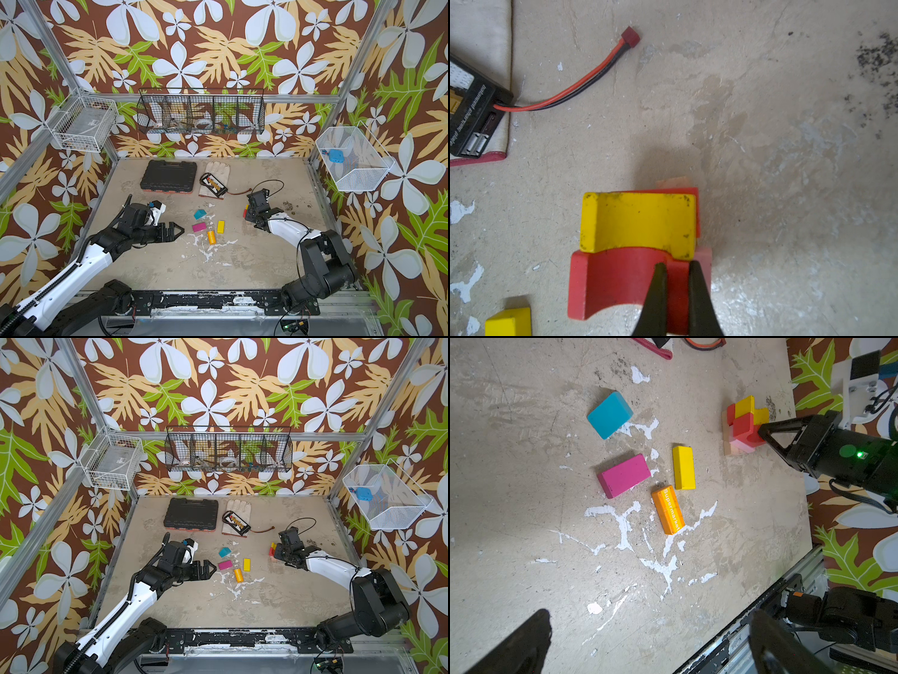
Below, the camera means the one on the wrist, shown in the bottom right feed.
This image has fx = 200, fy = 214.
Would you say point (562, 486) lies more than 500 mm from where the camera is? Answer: no
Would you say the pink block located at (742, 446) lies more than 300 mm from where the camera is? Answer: yes
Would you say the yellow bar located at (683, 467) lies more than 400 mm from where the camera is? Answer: no
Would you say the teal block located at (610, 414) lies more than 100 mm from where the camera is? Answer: yes
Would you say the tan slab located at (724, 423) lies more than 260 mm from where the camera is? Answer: yes
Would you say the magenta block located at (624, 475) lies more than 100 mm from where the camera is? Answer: yes
